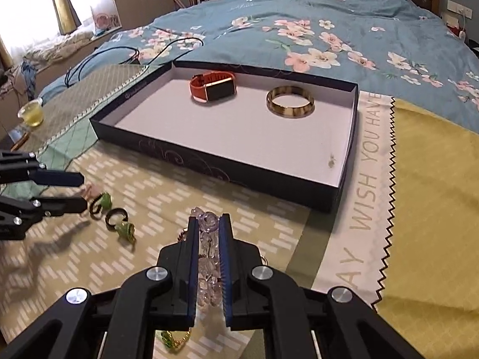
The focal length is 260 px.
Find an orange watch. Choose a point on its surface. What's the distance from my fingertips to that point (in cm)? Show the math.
Where the fingertips would meet: at (208, 232), depth: about 12.9 cm
Orange watch: at (214, 86), depth: about 33.4 cm
Ahead = object depth - fingertip depth = 33.4 - 12.9 = 20.5 cm
Right of the fingertips: about 0.9 cm
Down from the fingertips: about -13.5 cm
Straight-line distance = sqrt(ahead^2 + right^2 + down^2) = sqrt(20.5^2 + 0.9^2 + (-13.5)^2) = 24.6 cm
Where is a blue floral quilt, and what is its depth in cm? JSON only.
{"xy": [311, 30], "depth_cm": 70.9}
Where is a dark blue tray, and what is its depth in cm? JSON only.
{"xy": [229, 164], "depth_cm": 21.8}
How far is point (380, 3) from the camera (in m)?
1.112
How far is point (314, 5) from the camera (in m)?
1.012
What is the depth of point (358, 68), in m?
0.519
